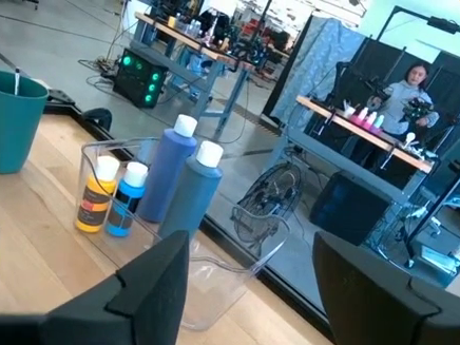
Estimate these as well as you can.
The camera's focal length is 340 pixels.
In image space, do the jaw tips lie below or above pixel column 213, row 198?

below

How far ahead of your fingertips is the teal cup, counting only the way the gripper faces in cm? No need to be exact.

34 cm

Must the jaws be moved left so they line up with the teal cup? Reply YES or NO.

YES

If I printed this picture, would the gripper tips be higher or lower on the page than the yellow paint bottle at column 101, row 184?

lower

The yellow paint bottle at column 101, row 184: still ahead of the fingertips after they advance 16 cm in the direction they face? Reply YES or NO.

YES

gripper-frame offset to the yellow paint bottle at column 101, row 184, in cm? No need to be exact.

16 cm to the left, 9 cm down, 29 cm forward

